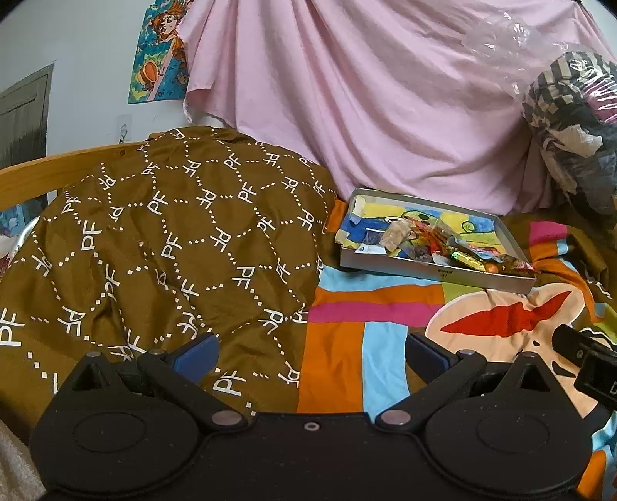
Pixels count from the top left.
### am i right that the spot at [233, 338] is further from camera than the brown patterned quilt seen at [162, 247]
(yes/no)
No

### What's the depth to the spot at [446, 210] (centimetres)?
Around 61.2 centimetres

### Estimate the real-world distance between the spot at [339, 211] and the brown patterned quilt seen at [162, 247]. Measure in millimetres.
Around 349 millimetres

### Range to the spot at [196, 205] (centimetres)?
Around 39.1 centimetres

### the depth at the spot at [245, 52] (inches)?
Around 20.1 inches

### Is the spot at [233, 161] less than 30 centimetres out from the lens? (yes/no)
No

